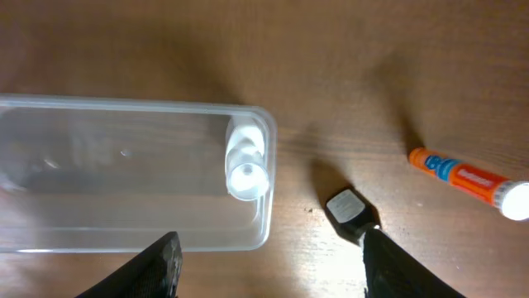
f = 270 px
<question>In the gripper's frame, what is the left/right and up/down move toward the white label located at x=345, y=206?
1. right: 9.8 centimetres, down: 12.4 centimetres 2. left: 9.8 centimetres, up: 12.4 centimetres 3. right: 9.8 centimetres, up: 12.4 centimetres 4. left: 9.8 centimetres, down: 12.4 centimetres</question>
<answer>1.</answer>
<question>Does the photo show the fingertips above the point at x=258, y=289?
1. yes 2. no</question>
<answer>1.</answer>
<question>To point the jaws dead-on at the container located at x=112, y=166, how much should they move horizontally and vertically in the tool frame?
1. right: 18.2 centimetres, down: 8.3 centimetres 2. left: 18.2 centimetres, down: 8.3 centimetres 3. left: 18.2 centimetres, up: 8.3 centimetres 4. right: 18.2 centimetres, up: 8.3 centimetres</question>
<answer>2.</answer>
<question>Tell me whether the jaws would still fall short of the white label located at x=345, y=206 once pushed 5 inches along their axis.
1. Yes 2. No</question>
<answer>1.</answer>
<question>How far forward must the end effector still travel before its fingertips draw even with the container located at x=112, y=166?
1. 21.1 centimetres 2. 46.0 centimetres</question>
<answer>1.</answer>
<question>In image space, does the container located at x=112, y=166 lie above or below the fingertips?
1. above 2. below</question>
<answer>1.</answer>
